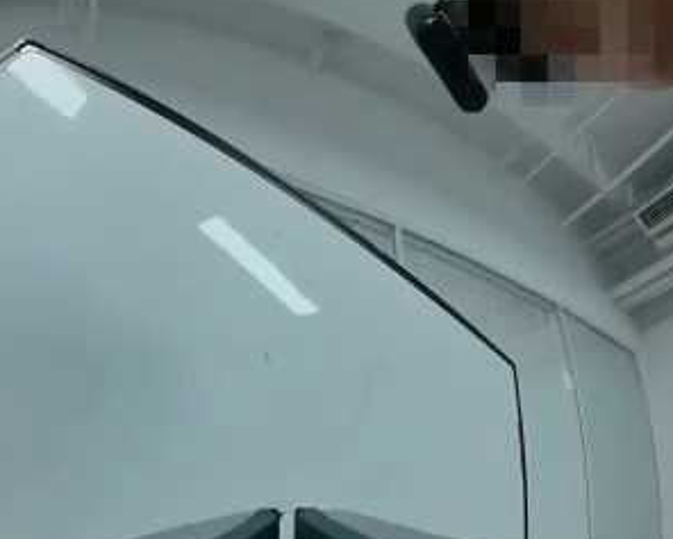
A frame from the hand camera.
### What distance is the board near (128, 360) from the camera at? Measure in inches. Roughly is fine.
roughly 10 inches

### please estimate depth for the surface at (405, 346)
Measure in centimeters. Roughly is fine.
roughly 54 centimeters

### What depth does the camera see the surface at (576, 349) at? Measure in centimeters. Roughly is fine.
roughly 176 centimeters

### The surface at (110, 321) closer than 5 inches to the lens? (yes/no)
no

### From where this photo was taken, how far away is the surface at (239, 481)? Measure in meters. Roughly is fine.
roughly 0.26 meters

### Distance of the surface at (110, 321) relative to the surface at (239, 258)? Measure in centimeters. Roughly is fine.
roughly 16 centimeters

